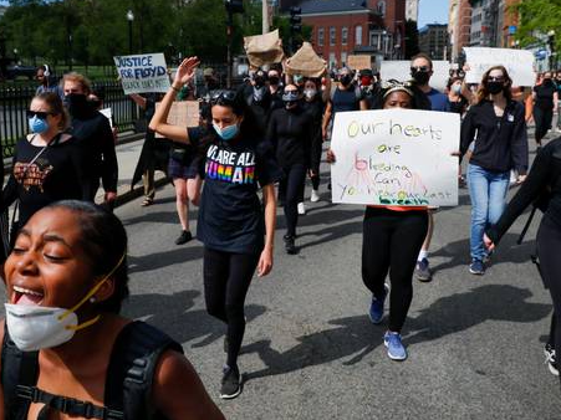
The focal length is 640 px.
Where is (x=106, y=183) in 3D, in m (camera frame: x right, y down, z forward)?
(-1.42, -0.22, 5.13)

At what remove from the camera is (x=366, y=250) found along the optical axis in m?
4.69

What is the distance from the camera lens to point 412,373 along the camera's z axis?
4272 millimetres

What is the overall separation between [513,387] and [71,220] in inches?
133

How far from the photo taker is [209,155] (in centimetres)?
412

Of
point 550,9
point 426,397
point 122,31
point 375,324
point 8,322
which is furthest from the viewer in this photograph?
point 122,31

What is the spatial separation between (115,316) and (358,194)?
3.22 meters

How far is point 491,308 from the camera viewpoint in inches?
219

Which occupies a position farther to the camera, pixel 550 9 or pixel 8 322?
pixel 550 9

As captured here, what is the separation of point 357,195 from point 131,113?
1576cm

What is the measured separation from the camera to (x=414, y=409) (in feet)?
12.4

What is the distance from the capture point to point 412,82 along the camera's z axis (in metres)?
5.79

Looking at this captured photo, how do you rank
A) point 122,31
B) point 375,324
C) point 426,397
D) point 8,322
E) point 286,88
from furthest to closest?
point 122,31
point 286,88
point 375,324
point 426,397
point 8,322

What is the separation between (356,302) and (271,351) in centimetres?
129

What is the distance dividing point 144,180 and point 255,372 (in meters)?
6.71

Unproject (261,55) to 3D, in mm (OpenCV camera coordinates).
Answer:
(-486, -4023, 16428)

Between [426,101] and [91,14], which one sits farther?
[91,14]

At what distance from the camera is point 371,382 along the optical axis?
4.14 metres

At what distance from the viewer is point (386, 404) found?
12.6 ft

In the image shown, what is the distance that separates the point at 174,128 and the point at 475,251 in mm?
3822

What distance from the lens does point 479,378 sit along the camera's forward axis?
13.8ft

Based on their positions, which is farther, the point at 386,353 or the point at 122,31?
the point at 122,31

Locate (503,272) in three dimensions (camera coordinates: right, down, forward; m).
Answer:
(2.29, 0.65, 6.68)
